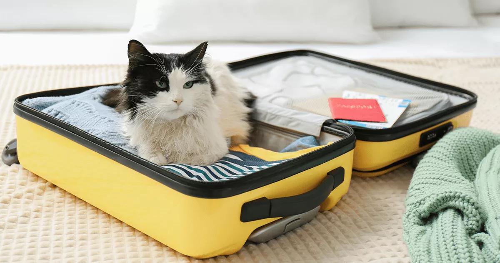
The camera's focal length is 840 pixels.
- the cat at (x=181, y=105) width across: 192 mm
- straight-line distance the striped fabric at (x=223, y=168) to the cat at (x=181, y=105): 113 mm
